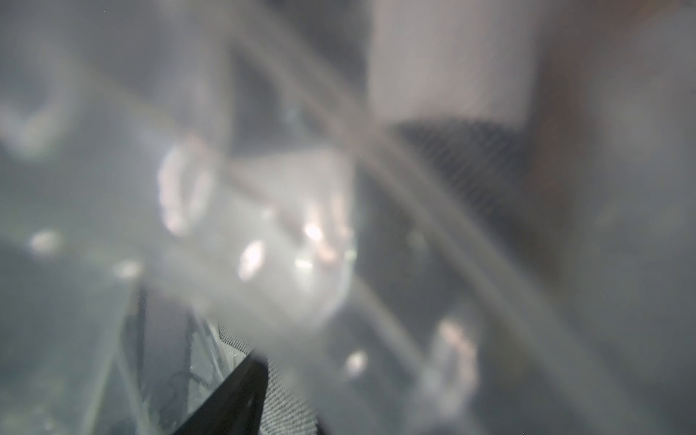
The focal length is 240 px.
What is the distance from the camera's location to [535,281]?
9.8cm

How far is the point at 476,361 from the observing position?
82mm

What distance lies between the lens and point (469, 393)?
0.248ft

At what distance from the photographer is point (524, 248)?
0.333 ft

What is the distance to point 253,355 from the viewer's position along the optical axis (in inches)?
3.47

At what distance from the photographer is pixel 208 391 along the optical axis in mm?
332

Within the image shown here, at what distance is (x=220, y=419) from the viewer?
0.215 feet
